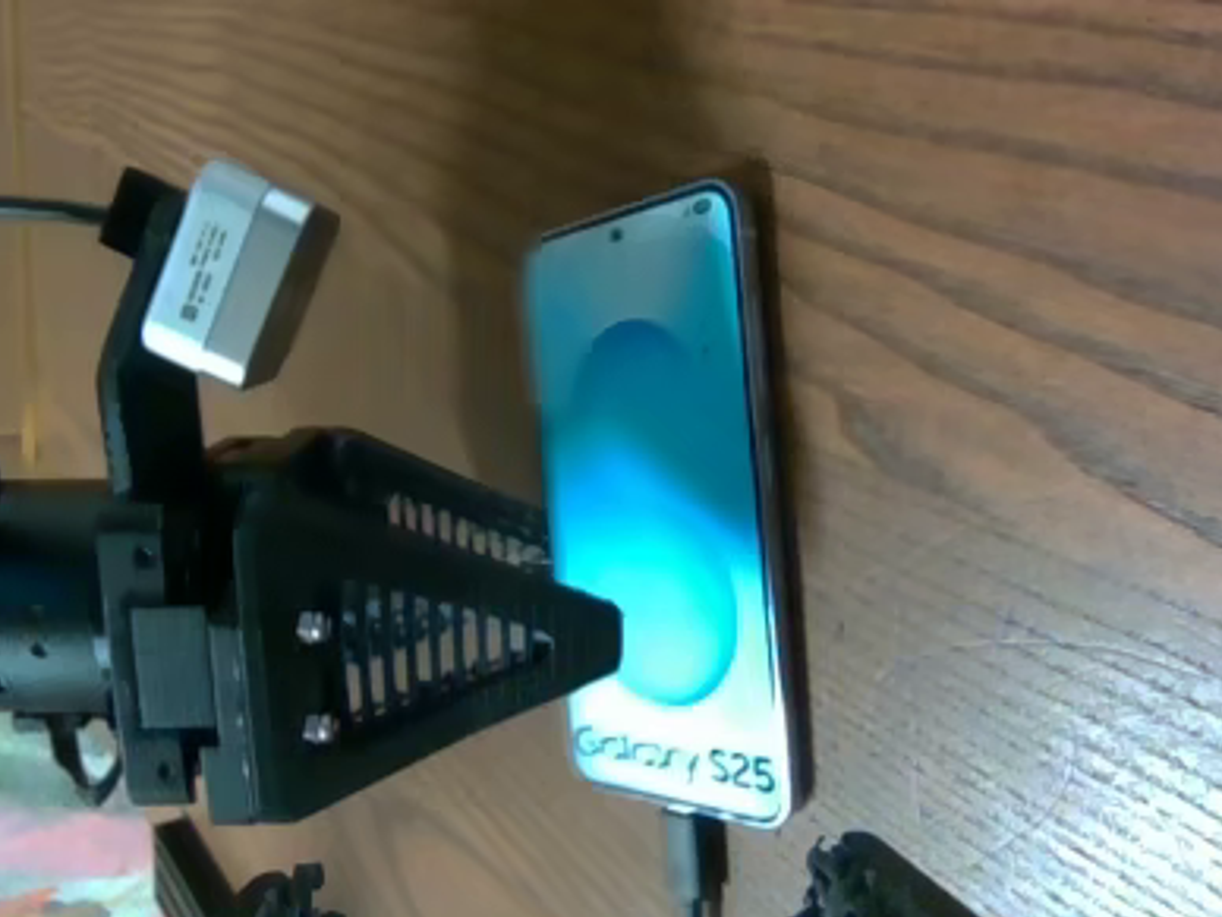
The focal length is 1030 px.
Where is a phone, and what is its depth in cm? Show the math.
Position in the image: (644, 300)
Opposite edges: (632, 207), (696, 812)
Size in pixels = sqrt((696 - 632)^2 + (812 - 207)^2) = 608 px
Physical size ≈ 14.5 cm
Depth = focal length * physical size / size in pixels = 1030 * 14.5 / 608 = 24.6 cm
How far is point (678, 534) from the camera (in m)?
0.241
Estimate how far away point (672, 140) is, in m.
0.239
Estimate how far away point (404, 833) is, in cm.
40.0
